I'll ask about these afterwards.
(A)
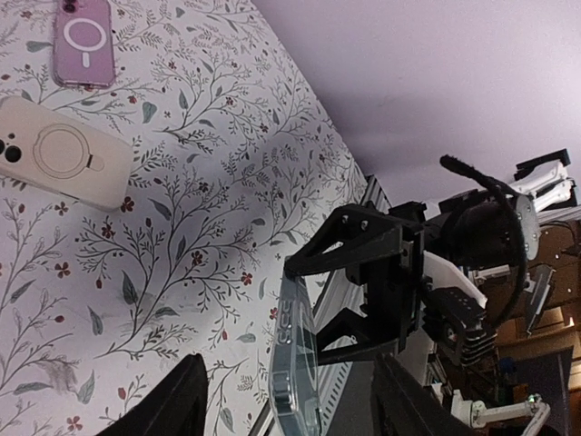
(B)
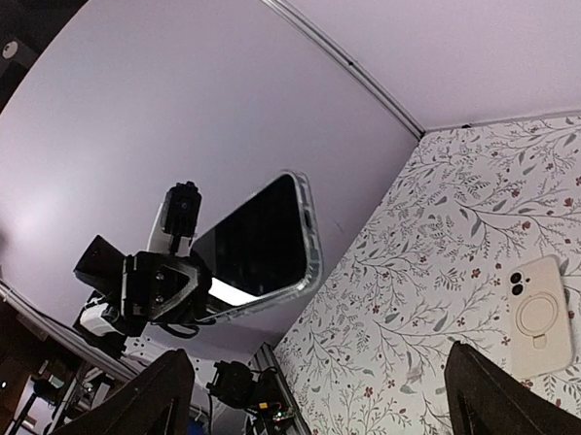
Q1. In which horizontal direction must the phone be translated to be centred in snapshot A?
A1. Right.

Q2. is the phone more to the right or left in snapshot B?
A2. Right.

